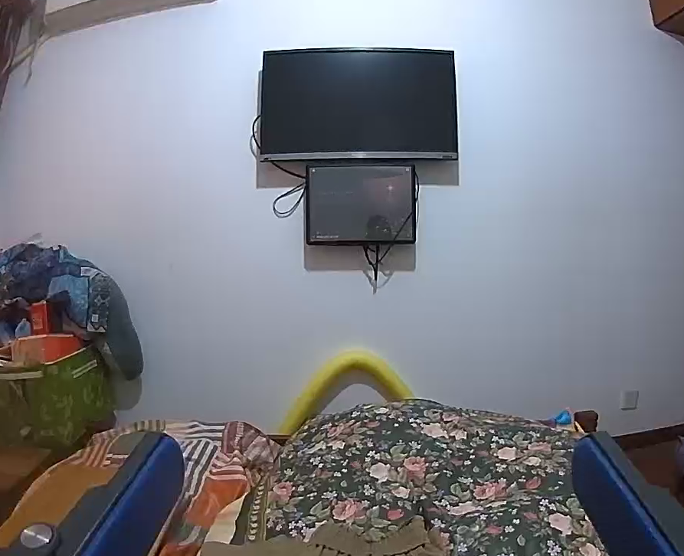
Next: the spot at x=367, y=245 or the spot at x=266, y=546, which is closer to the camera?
spot at x=266, y=546
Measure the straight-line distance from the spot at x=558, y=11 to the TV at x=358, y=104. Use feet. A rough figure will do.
3
